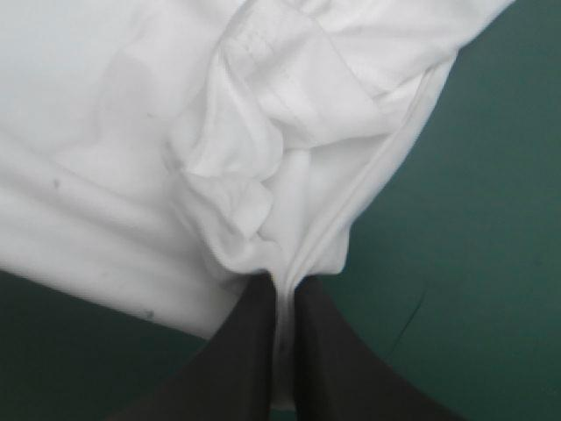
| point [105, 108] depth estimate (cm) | 17 |
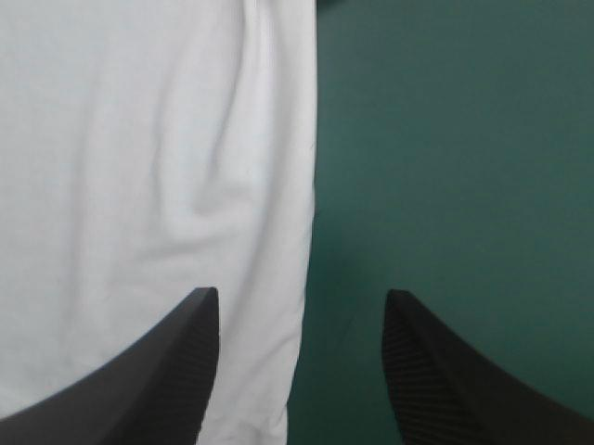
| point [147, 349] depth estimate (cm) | 9 |
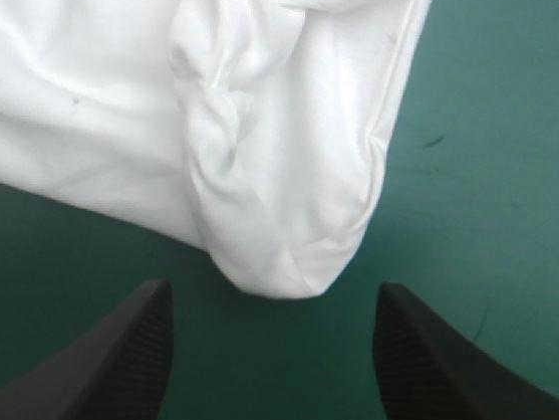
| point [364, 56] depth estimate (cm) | 16 |
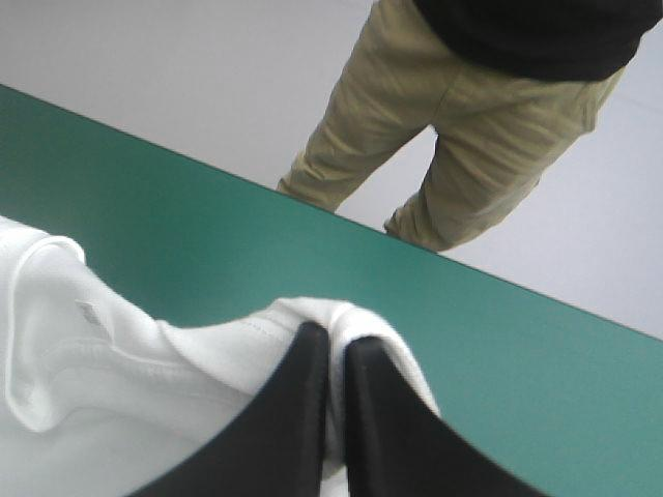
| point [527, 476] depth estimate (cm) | 42 |
